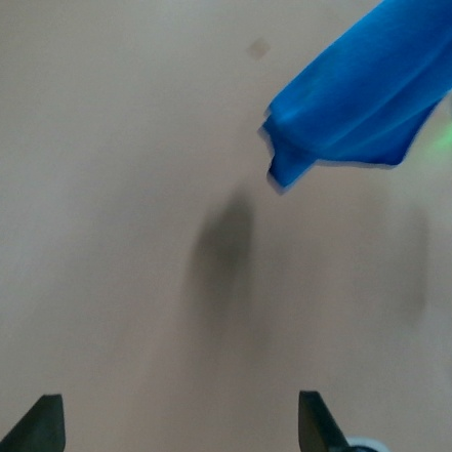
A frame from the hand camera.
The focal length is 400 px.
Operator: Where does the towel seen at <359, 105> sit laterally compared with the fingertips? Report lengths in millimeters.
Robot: It's 132 millimeters to the right.
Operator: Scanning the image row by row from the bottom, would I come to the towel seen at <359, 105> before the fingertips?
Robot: No.
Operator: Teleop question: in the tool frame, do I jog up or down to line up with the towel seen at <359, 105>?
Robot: It's up in the gripper's frame.
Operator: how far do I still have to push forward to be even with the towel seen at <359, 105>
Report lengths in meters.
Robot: Roughly 0.170 meters ahead of the tips.
